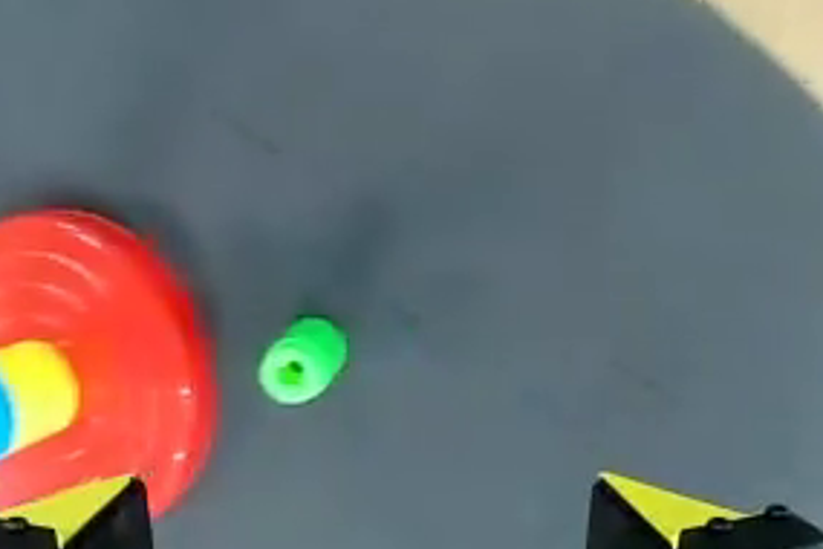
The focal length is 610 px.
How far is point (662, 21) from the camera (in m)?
0.259
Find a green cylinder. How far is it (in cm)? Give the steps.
Pixel: (301, 362)
Edge pixels: (279, 335), (330, 386)
Span in pixels = sqrt((330 - 279)^2 + (386 - 335)^2) = 72 px
True span: about 2.7 cm
Distance from the camera = focal length * true span / span in pixels = 610 * 2.7 / 72 = 22.9 cm
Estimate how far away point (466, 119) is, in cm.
26.8
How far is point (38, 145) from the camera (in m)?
0.279
